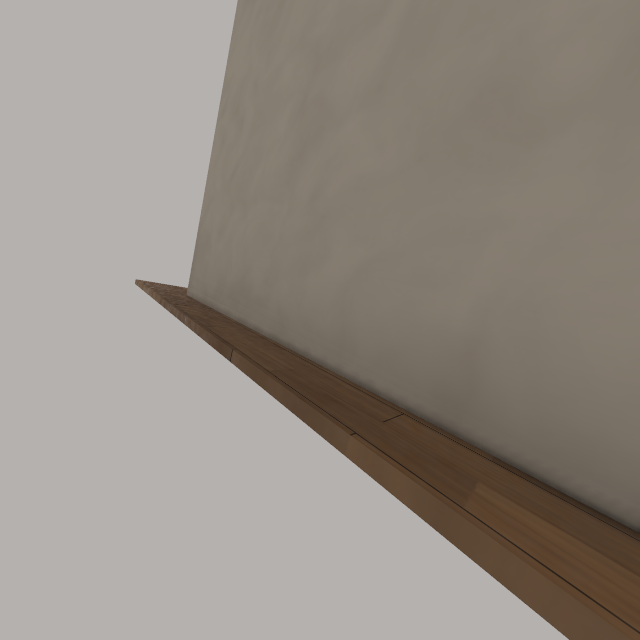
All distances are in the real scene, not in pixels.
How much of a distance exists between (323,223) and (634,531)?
1168 mm

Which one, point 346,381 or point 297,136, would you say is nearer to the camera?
point 346,381

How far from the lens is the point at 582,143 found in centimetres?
53.5

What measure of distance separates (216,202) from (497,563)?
2346 millimetres

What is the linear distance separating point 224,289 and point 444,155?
1470 mm

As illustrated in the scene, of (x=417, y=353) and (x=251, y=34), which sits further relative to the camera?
(x=251, y=34)

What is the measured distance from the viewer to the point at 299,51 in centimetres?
133.6

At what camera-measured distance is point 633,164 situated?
0.483 meters

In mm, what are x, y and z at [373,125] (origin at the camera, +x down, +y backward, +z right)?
(-741, -939, 204)

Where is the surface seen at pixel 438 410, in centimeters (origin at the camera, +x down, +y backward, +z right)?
(25.4, -69.1, 33.2)

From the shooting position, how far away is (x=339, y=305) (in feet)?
3.212

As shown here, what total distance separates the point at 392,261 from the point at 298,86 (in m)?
1.208

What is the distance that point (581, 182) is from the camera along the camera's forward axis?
531 millimetres

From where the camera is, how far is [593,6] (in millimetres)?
542

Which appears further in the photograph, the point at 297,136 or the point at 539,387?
the point at 297,136

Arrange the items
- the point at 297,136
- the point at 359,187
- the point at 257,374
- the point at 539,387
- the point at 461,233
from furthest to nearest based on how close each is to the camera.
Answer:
the point at 297,136, the point at 359,187, the point at 257,374, the point at 461,233, the point at 539,387

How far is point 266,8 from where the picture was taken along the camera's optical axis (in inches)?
65.36

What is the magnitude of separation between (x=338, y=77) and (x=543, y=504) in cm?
159.9

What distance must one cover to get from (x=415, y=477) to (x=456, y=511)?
7.5cm

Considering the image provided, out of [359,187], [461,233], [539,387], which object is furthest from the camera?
[359,187]

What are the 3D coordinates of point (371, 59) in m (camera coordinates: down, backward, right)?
(-1.030, -0.975, 0.204)

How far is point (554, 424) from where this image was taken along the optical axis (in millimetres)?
528

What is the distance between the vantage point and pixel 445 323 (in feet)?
2.290
